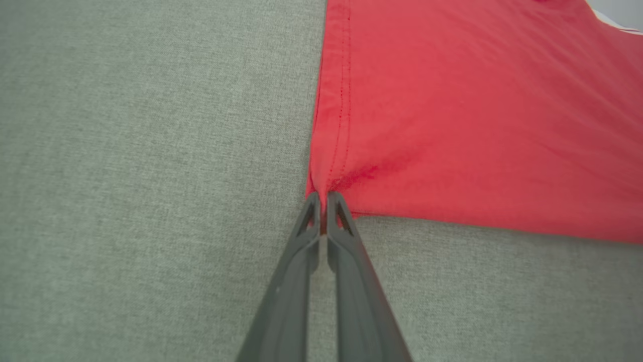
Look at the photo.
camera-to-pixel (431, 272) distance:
119 millimetres
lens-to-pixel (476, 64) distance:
162 millimetres
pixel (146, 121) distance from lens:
125 millimetres
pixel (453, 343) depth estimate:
112 millimetres
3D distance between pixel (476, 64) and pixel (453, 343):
168 millimetres
